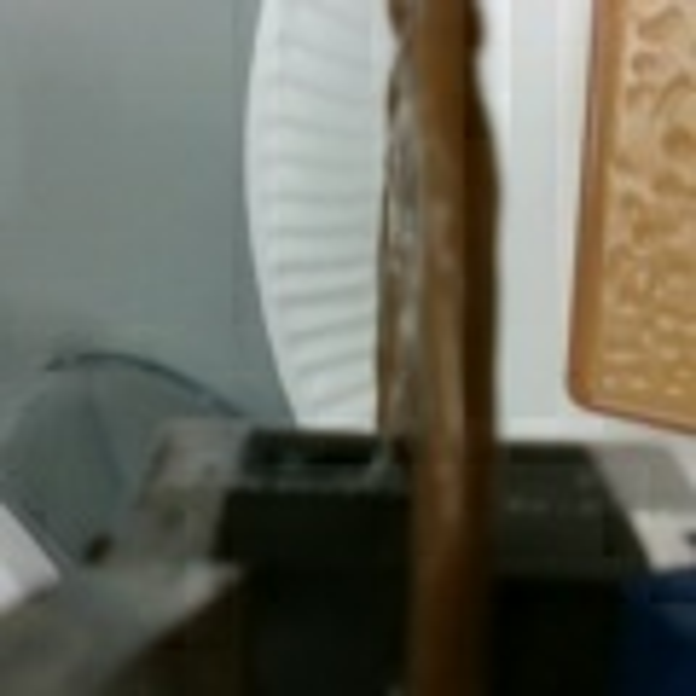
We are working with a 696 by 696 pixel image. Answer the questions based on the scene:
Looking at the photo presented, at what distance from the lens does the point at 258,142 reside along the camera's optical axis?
21.3 cm

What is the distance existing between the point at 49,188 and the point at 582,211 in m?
0.21

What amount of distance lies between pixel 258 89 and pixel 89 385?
0.15 m

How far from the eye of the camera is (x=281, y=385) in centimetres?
26.5

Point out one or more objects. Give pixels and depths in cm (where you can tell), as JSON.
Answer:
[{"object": "toast", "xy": [640, 217], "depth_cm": 15.9}, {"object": "patty", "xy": [437, 292]}]

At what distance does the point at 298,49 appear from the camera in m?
0.20

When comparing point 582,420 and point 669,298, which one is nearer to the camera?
point 669,298

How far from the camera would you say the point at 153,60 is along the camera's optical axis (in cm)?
26.1

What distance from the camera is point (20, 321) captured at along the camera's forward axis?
33.6cm

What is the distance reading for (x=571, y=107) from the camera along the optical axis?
18.4 cm

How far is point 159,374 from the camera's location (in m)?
0.29

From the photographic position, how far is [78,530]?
0.957 feet

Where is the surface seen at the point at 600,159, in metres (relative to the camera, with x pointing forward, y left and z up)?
(0.160, -0.041, 0.039)

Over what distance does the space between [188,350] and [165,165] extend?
58mm

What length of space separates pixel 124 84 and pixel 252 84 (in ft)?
0.27

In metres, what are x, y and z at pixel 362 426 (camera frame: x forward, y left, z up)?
(0.225, 0.004, -0.013)

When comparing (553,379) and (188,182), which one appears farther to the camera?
(188,182)

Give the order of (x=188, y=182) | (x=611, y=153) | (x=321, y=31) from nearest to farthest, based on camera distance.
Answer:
1. (x=611, y=153)
2. (x=321, y=31)
3. (x=188, y=182)
